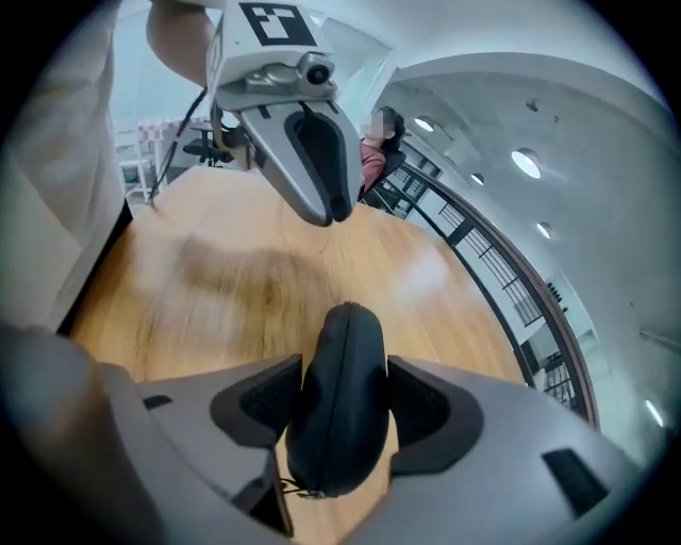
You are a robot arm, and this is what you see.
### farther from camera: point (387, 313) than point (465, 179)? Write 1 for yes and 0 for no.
0

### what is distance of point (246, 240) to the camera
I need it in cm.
23.4 centimeters.

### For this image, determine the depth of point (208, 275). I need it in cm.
That's 17.2 centimeters.

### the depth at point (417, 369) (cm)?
That's 8.0 centimeters.

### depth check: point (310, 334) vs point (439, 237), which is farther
Point (439, 237) sits farther back.

